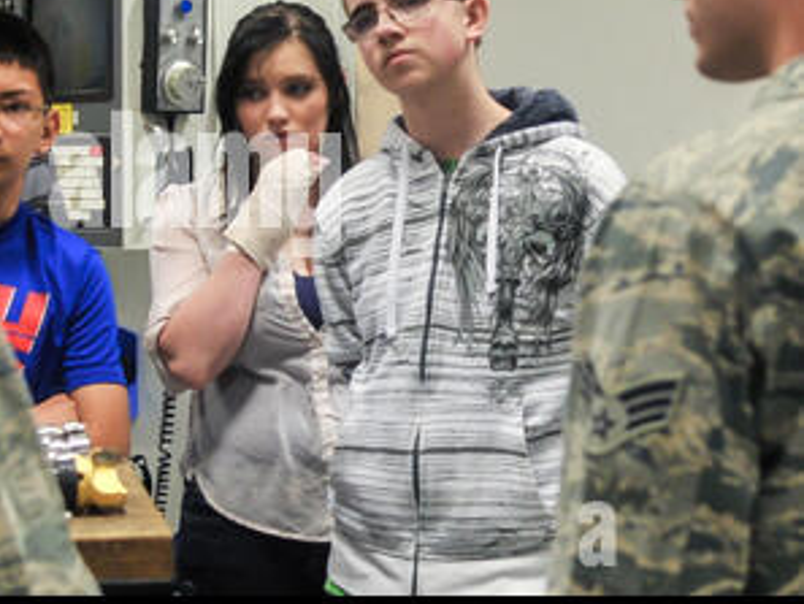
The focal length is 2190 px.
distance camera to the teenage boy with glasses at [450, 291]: 3.05 m
